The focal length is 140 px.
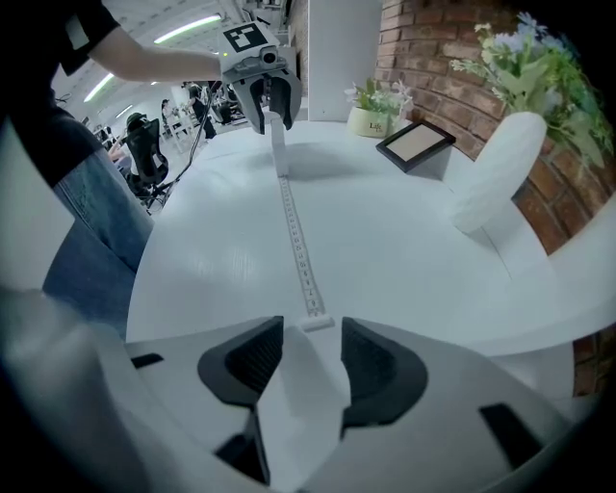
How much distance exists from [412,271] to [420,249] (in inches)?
1.39

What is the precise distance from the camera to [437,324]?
108mm

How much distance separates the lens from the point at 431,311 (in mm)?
116

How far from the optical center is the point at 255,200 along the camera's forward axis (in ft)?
0.640

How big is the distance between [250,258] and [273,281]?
0.038 metres

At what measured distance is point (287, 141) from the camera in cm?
32.4

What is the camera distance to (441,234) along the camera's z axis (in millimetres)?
169

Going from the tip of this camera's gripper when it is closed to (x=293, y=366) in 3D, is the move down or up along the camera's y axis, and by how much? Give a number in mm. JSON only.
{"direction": "down", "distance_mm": 43}

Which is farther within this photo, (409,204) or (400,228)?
(409,204)

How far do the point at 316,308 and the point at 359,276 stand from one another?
0.053 metres

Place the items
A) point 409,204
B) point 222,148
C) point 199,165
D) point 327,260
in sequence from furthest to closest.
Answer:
1. point 222,148
2. point 199,165
3. point 409,204
4. point 327,260

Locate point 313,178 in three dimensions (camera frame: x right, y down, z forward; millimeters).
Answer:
(3, -112, 226)

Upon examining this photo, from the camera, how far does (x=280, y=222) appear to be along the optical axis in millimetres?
174

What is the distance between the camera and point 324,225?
17.2 cm

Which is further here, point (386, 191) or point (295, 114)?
point (386, 191)

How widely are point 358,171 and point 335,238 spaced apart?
0.161 metres

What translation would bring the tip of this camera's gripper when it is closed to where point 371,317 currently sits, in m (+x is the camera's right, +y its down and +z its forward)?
(0.061, 0.011, 0.011)

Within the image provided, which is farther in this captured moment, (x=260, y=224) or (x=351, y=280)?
(x=260, y=224)

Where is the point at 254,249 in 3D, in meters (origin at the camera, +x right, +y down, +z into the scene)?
(-0.063, 0.004, 0.153)

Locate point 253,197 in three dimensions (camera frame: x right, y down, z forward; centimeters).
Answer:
(-8.5, -7.1, 19.9)

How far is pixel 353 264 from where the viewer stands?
0.479 ft

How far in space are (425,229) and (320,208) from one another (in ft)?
0.502

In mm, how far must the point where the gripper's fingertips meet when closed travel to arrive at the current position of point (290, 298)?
24

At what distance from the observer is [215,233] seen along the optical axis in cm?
16.4

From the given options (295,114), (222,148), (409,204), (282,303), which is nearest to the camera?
(282,303)

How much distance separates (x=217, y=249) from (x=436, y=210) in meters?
0.329

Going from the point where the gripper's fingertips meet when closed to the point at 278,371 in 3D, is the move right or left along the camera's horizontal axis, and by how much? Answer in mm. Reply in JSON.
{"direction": "left", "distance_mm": 19}
